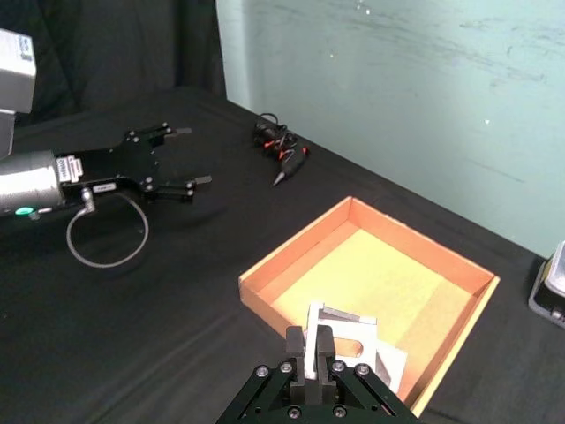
<question>Depth of the bracket at pixel (x=343, y=324) from the viewer? Report lengths in cm.</question>
<answer>Looks like 16.0 cm.</answer>
<question>Which one is less deep in the scene, the point at (x=269, y=227) or the point at (x=212, y=164)?</question>
<answer>That's the point at (x=269, y=227).</answer>
<question>Need to know the nearer one: the box at pixel (x=290, y=256) or the point at (x=107, y=46).</question>
<answer>the box at pixel (x=290, y=256)</answer>
<question>Which is nearer in depth, the point at (x=252, y=196) or the point at (x=286, y=119)?</question>
<answer>Going with the point at (x=252, y=196).</answer>
<question>I want to know how far the point at (x=297, y=255) is from the camera. Report lengths in cm.</question>
<answer>It's about 42.3 cm away.</answer>
<question>What depth would a depth sensor at the camera report for the point at (x=444, y=303)? Report lengths in cm.</question>
<answer>Around 39.1 cm.</answer>
